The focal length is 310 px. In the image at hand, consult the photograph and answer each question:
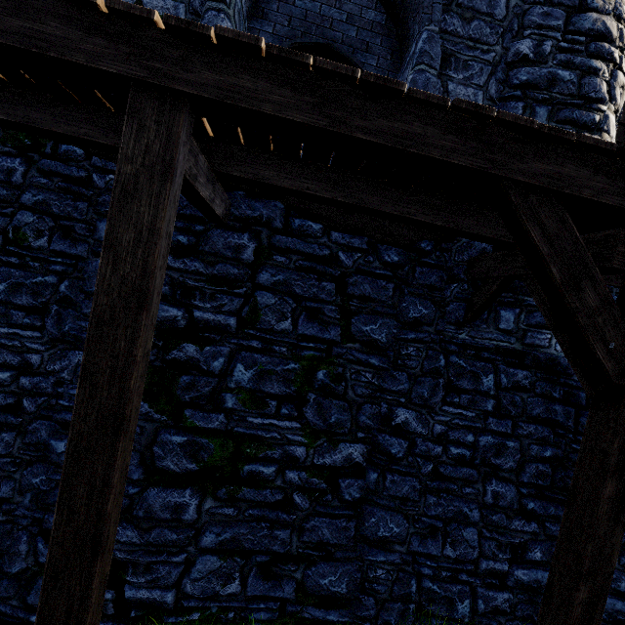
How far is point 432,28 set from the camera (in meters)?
4.82

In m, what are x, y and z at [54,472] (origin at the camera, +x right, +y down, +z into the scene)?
(-3.19, 1.97, 3.86)

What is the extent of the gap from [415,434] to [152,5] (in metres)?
7.27

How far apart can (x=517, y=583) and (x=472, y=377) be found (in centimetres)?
281

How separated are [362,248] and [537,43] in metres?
4.30

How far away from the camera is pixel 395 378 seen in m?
4.63

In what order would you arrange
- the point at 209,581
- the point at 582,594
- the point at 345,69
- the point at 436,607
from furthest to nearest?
the point at 436,607 > the point at 209,581 > the point at 582,594 > the point at 345,69

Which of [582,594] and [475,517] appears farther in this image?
[475,517]

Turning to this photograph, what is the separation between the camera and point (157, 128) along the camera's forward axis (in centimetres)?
201

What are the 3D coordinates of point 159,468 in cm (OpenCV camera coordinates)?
(-192, 196, 393)

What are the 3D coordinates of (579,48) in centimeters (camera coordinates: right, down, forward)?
(420, -416, 492)

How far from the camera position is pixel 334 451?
4.38m

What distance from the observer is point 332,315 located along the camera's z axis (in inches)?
180

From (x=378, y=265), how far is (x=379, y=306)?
62cm

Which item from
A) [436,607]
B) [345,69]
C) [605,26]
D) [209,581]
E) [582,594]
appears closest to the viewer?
[345,69]

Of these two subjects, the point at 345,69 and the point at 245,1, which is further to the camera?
the point at 245,1

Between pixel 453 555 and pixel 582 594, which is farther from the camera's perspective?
pixel 453 555

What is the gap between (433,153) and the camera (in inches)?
83.5

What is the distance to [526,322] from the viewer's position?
439 cm

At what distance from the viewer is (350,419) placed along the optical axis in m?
4.47

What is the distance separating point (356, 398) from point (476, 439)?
71.5 inches

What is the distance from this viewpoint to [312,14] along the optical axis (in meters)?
5.52

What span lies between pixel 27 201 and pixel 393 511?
6.44 meters
